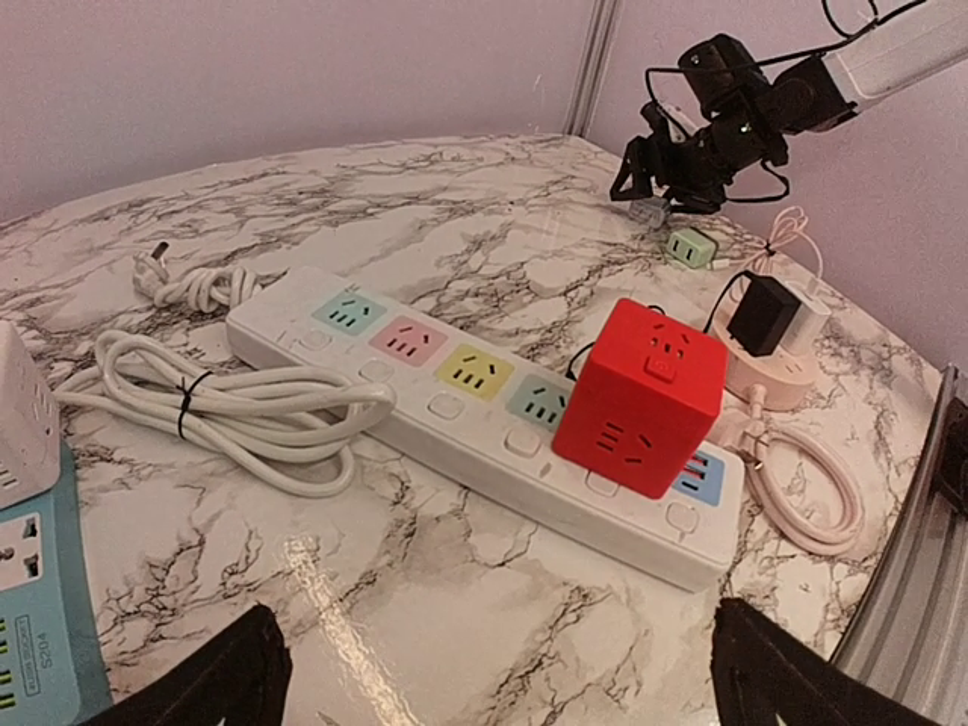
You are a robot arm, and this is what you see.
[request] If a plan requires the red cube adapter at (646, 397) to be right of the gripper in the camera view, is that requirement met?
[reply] yes
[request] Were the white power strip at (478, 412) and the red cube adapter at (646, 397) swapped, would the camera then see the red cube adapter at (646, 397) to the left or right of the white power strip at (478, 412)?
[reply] left
